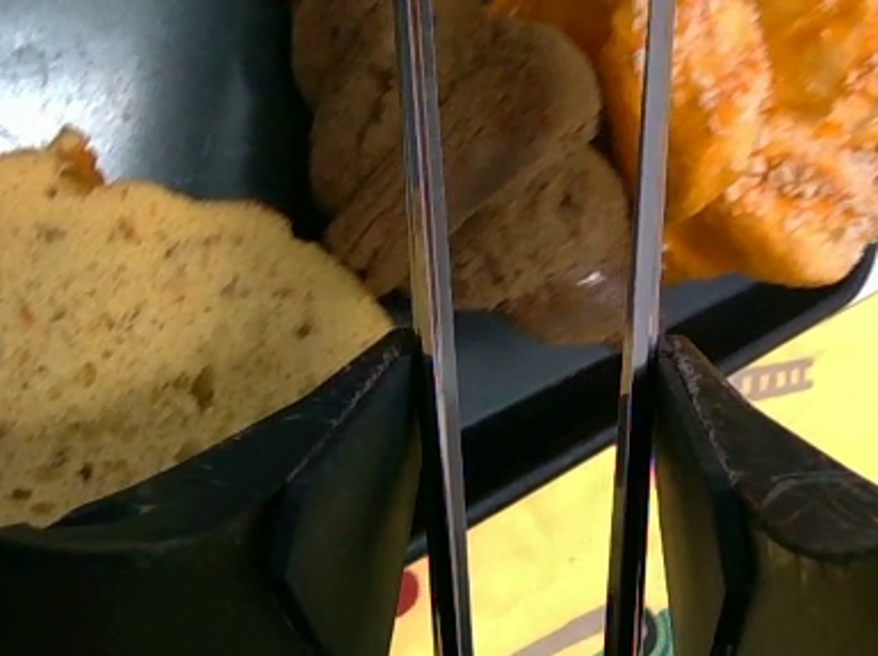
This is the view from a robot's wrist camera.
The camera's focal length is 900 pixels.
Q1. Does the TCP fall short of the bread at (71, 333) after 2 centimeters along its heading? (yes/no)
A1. No

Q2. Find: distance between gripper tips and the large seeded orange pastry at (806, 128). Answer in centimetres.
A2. 11.4

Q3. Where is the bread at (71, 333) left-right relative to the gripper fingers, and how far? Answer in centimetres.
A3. 8.5 to the left

